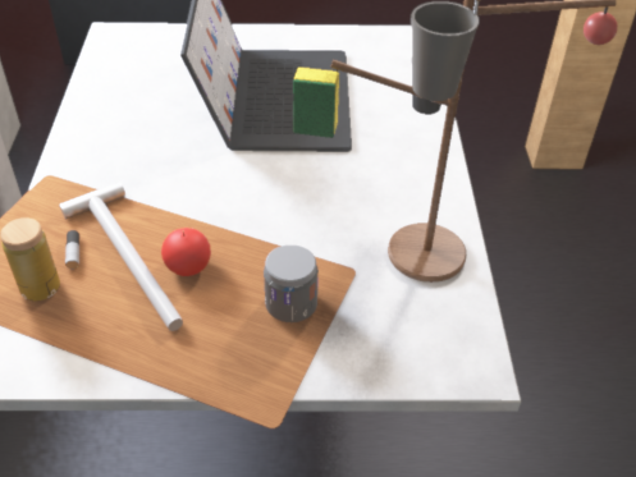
**How far from the camera would you say the ball at pixel (600, 28) is? No need to be exact.**
about 3 feet

**Guess how far the sponge at pixel (315, 102) is from the lens. No need to be exact.**
about 3 feet

**Depth reading at the cup at pixel (440, 50)? No need to be exact.**
about 3 feet

**Give me the range from the camera to the laptop at pixel (254, 82). No need to be exact.**
about 5 feet

**Given the point at (301, 235) and the point at (124, 123), return the one closer to the camera.**
the point at (301, 235)

**Depth comparison between the point at (30, 466) and the point at (437, 17): which is farther?**
the point at (30, 466)

